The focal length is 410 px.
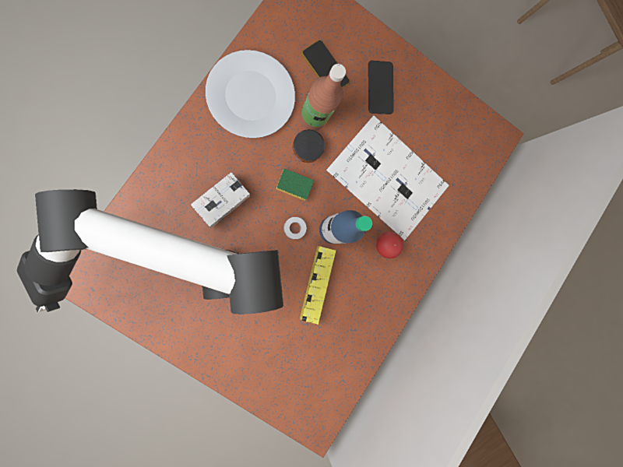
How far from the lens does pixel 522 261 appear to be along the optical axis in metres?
0.94

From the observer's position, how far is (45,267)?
2.237 feet

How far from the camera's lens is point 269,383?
1.09 m

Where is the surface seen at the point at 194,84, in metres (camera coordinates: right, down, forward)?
(-0.556, -0.708, 1.963)

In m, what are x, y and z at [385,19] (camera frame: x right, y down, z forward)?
(0.380, -1.108, 2.136)

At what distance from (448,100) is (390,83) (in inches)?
7.30

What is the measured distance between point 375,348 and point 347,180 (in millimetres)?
473

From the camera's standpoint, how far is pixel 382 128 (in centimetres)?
117.1

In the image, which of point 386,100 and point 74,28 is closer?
point 386,100

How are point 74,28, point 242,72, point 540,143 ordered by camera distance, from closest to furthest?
point 242,72 → point 540,143 → point 74,28

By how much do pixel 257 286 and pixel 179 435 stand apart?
1.62 m

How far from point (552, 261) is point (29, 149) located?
6.716 ft

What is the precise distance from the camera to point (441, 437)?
0.82 m

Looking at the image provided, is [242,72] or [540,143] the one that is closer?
[242,72]

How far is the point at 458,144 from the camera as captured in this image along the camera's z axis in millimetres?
1208

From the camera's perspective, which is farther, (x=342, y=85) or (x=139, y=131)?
(x=139, y=131)

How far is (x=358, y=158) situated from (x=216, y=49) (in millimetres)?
1221

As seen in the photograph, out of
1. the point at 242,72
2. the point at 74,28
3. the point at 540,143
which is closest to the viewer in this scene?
the point at 242,72

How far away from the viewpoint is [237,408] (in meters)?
1.94

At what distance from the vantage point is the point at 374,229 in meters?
1.16

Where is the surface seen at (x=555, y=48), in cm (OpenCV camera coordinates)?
(135.7, -102.8, 229.9)

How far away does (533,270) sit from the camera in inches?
35.00

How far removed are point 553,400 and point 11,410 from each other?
2633mm
